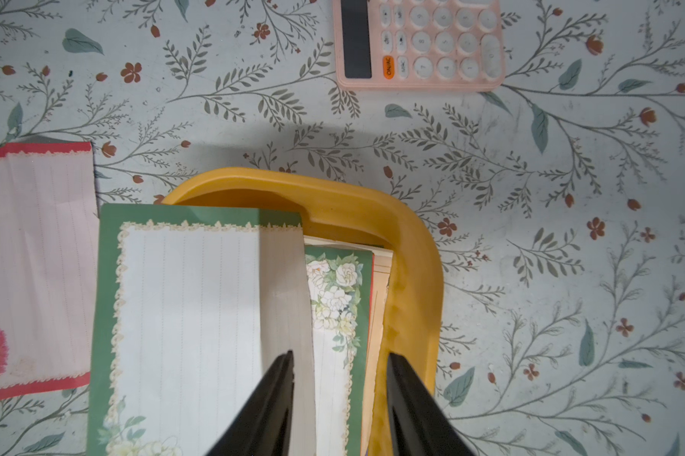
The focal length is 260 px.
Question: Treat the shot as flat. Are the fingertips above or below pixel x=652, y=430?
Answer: above

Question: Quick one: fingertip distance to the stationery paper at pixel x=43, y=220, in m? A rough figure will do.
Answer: 0.25

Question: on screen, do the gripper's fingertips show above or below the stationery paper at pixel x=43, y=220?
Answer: below

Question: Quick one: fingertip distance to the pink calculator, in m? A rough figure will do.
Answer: 0.23

